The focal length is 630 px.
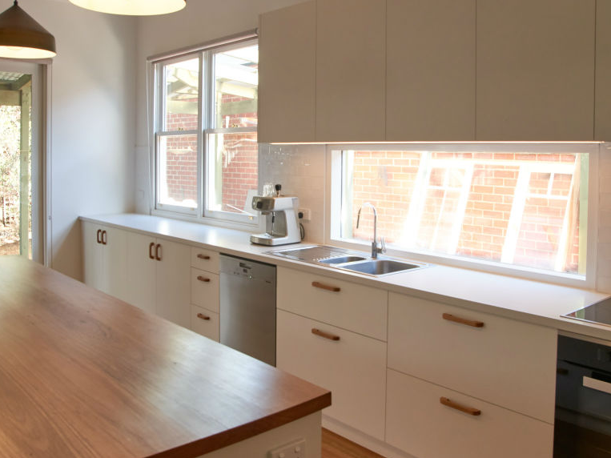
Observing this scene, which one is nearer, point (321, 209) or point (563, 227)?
point (563, 227)

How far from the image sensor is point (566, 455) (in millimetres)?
2298

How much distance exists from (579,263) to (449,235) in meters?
0.77

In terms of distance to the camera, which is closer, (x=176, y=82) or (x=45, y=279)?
(x=45, y=279)

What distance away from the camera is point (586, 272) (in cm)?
283

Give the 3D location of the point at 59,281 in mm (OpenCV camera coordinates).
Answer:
(-1181, 252, 3015)

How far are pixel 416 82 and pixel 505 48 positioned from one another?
0.49 m

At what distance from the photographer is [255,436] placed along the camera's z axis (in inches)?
58.7

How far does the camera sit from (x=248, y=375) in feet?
5.75

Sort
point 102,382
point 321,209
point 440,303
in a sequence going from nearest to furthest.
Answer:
point 102,382
point 440,303
point 321,209

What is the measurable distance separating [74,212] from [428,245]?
11.7ft

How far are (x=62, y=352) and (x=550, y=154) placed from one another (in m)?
2.35

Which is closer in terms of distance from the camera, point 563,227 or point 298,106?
point 563,227

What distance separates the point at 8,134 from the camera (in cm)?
549

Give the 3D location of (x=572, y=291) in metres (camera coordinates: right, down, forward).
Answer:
(1.17, 0.28, 2.76)

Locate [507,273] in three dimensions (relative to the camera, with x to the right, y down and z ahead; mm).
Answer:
(1002, 221, 3135)

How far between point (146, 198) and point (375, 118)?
133 inches

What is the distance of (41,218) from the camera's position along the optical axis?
5.65 m

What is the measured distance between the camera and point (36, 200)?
5.63m

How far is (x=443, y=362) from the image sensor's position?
2.70 m

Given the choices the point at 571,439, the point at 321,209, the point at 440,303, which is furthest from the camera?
the point at 321,209

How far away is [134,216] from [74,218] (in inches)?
21.8

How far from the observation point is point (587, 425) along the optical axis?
2.23 meters
